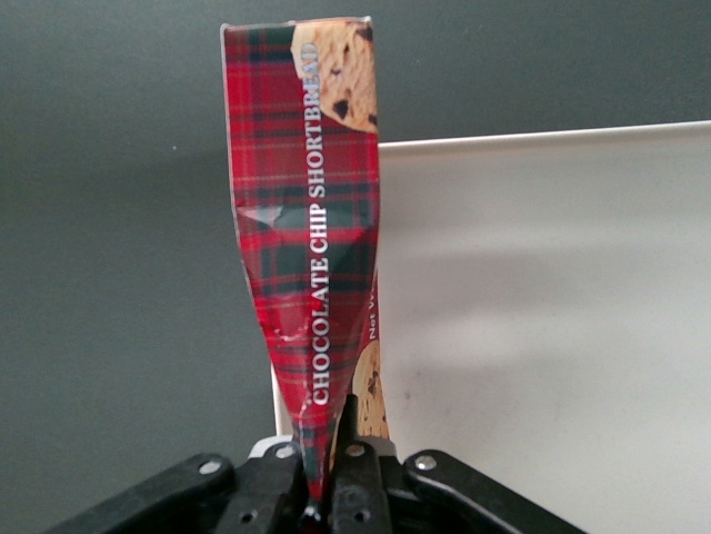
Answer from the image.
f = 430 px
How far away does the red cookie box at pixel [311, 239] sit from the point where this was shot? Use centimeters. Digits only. 9.3
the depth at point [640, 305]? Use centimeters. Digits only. 20.4
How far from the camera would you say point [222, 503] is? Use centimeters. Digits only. 10.3
